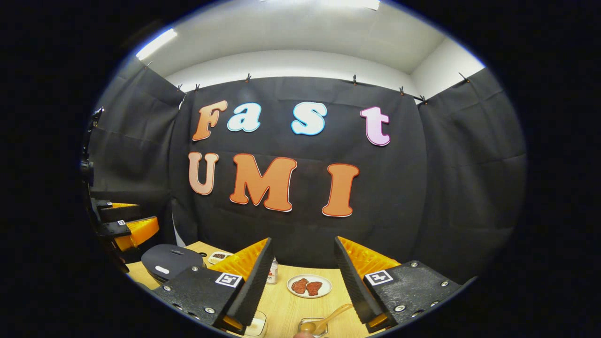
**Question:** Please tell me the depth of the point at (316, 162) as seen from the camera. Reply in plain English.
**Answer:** Somewhere near 0.748 m.

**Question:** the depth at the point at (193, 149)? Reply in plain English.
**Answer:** Looks like 0.825 m.

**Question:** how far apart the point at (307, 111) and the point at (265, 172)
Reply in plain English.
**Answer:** approx 0.446 m

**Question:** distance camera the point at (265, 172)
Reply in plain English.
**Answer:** Close to 0.764 m.

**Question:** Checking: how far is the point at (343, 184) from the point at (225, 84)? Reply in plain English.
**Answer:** 1.157 m or so.

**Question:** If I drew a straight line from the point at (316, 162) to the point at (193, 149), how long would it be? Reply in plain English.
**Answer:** Around 0.820 m.

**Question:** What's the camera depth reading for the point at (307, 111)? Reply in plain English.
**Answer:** That's 0.785 m.

